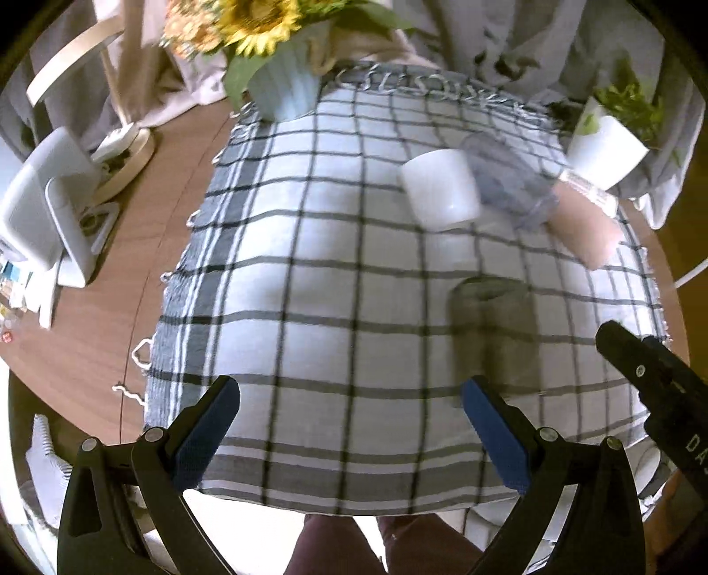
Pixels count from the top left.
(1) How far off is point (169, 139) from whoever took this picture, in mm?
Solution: About 344 mm from the camera.
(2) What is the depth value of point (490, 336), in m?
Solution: Close to 0.218 m.
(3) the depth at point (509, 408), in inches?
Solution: Somewhere near 3.1 in.
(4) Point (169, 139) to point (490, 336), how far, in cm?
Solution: I'd say 56.6 cm.
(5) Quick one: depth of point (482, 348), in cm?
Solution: 21.4 cm from the camera.
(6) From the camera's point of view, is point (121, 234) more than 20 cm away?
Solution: yes
